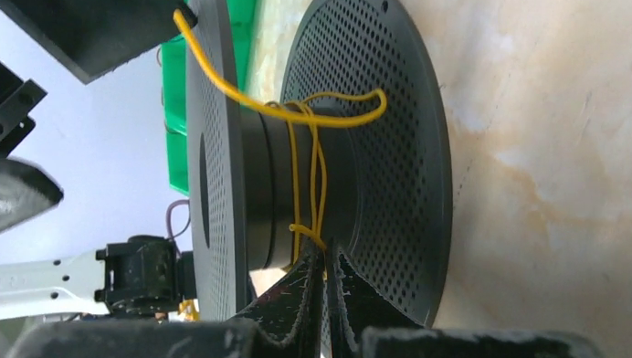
Which has the lower depth value, the spot at pixel 567,211 or the spot at pixel 369,209?
[1] the spot at pixel 567,211
[2] the spot at pixel 369,209
1
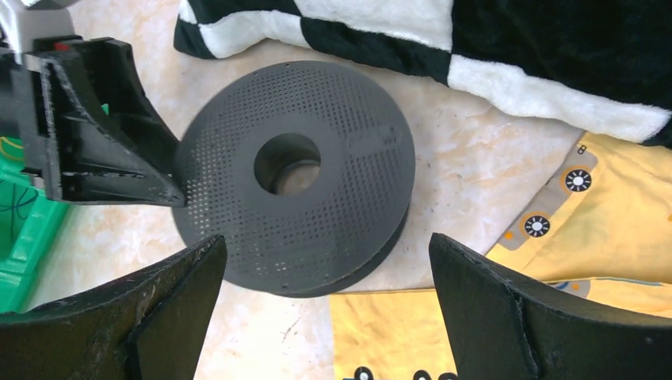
Which has the lower depth value, the spot at pixel 51,140 or the spot at pixel 488,74?
[1] the spot at pixel 488,74
[2] the spot at pixel 51,140
2
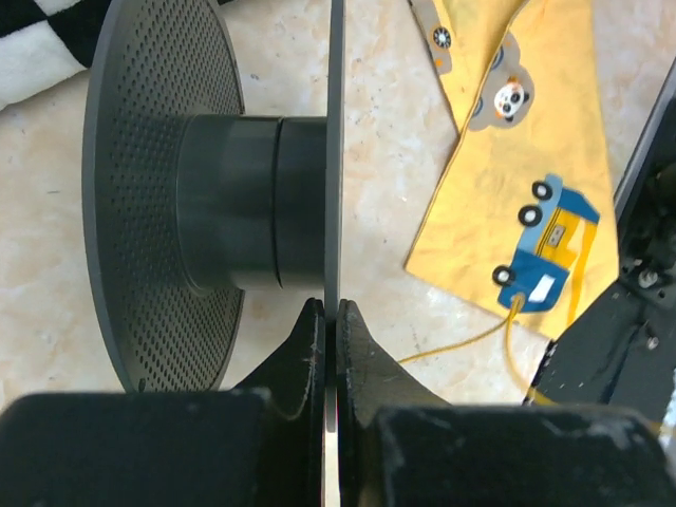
Which has the lower depth value, the spot at pixel 261,156 or the spot at pixel 34,117?
[1] the spot at pixel 34,117
[2] the spot at pixel 261,156
2
